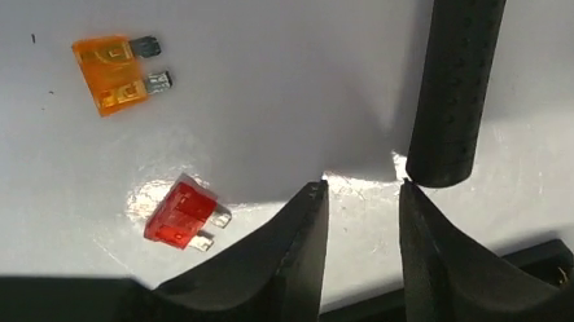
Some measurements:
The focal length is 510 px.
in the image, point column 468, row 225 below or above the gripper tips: Below.
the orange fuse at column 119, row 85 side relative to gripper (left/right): Left.
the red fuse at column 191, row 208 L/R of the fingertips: Left.
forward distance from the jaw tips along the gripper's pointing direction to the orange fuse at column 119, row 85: 0.7 centimetres.
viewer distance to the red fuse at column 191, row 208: 14.4 centimetres.
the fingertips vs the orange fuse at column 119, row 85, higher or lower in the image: Lower.
